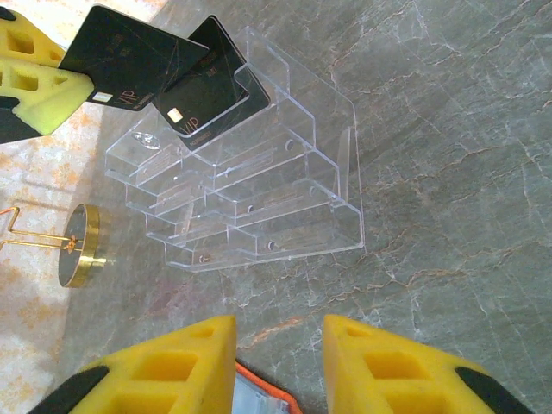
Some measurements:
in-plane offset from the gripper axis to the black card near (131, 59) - left by 0.076m, up by 0.064m
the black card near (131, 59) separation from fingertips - 0.154m
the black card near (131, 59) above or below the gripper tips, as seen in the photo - above
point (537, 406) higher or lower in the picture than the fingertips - lower
